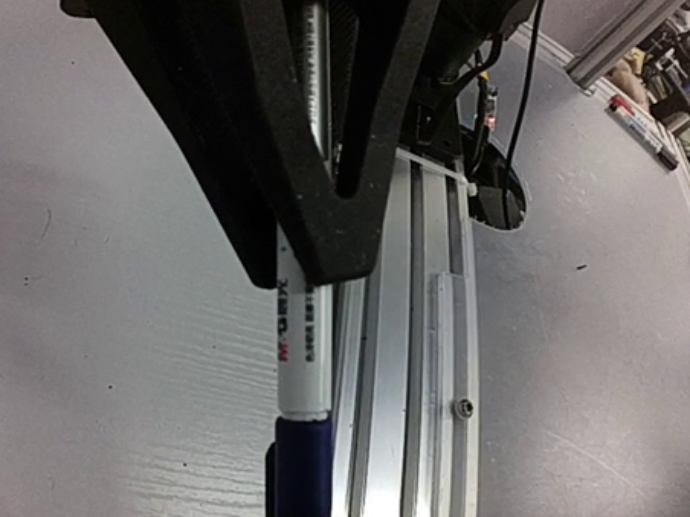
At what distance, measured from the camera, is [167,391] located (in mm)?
219

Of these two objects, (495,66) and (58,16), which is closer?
(58,16)

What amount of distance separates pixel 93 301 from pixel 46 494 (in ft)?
0.30

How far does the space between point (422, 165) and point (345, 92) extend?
0.26m

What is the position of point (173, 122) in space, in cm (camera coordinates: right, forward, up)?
(-3.2, 9.2, 2.6)

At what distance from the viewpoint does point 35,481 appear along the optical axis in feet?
0.57

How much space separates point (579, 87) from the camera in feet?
1.91

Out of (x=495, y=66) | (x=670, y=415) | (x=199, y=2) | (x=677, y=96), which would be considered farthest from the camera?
(x=677, y=96)

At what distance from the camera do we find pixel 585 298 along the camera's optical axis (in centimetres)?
37.7

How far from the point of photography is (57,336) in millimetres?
205

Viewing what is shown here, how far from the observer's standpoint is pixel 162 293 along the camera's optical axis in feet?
0.79

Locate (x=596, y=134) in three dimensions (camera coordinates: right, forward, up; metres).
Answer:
(0.285, 0.534, 0.141)

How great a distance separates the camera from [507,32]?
337 millimetres

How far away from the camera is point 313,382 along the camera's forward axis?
0.09 metres

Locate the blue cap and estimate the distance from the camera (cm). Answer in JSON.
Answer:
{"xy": [299, 470], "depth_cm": 8.7}

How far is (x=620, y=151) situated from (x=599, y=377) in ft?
1.08

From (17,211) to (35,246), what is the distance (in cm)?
2.2
